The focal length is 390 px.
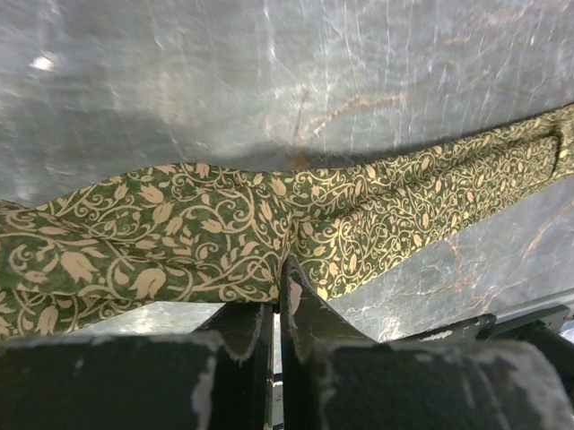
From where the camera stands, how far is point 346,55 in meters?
0.176

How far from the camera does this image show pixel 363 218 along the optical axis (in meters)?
0.191

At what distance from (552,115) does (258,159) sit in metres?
0.241

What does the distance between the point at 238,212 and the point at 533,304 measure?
1.418 ft

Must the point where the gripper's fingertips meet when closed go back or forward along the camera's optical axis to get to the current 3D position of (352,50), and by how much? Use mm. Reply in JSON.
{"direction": "forward", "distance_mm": 27}

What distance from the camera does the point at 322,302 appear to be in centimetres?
9.6

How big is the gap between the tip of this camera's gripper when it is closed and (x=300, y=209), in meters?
0.038

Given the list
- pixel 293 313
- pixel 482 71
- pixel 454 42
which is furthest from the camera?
pixel 482 71

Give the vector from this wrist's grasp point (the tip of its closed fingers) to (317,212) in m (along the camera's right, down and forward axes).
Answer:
(0.018, -0.020, 0.035)

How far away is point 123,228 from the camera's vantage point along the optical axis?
127 mm

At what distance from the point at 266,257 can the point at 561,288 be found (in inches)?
19.17

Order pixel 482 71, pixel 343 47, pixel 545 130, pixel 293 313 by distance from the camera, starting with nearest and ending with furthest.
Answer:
pixel 293 313 → pixel 343 47 → pixel 482 71 → pixel 545 130

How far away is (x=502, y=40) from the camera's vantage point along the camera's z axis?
228mm

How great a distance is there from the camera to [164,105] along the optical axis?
142 millimetres

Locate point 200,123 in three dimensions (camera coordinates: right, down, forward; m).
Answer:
(-0.034, -0.036, 0.152)

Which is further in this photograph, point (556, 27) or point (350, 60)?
point (556, 27)

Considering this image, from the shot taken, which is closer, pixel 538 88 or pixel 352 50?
pixel 352 50

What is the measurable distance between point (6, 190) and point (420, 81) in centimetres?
19.3

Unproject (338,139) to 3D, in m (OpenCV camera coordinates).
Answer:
(0.025, -0.037, 0.192)

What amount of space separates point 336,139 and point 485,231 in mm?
185

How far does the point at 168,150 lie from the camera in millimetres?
150

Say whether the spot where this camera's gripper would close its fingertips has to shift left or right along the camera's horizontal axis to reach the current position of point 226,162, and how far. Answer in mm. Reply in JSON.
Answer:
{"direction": "left", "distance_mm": 22}

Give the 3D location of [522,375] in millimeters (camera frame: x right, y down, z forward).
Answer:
(20, 13, 32)

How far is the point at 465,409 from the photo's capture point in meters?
0.030

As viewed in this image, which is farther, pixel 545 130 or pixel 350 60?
pixel 545 130

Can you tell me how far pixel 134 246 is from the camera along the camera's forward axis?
0.125 metres

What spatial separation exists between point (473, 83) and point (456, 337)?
233 mm
